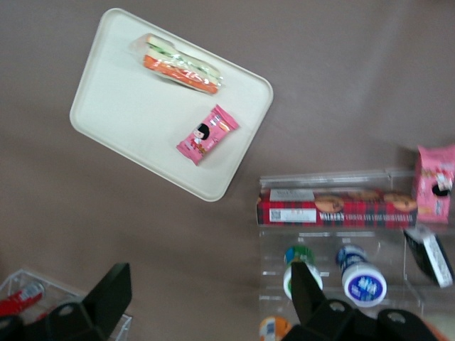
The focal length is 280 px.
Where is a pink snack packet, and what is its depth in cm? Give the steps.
Position in the image: (218, 123)
Edges: (187, 156), (228, 114)
Apparent size = √((228 - 187)² + (156 - 114)²) = 59 px
Real size ≈ 11.4 cm
Depth = focal length · real size / apparent size = 280 · 11.4 / 59 = 54.1 cm
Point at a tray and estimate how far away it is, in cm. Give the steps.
Position in the image: (138, 113)
Edges: (86, 65), (248, 146)
Apparent size = √((248 - 86)² + (146 - 65)²) = 181 px
Real size ≈ 38.7 cm
Depth = focal length · real size / apparent size = 280 · 38.7 / 181 = 59.9 cm
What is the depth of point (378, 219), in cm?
41.1
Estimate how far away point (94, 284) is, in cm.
66.0
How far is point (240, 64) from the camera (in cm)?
52.2
